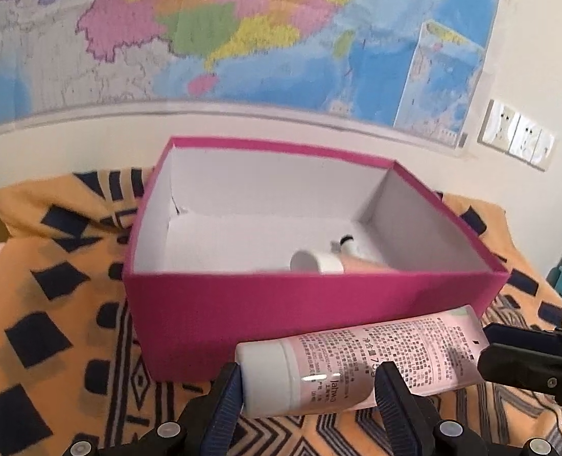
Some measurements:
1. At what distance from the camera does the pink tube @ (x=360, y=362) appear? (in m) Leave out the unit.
0.120
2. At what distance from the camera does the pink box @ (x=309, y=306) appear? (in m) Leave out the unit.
0.183
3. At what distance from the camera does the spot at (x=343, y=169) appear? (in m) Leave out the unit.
0.401
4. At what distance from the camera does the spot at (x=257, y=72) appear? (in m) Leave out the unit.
0.369
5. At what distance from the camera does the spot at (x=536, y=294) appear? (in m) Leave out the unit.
0.376
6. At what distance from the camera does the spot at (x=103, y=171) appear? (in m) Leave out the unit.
0.362
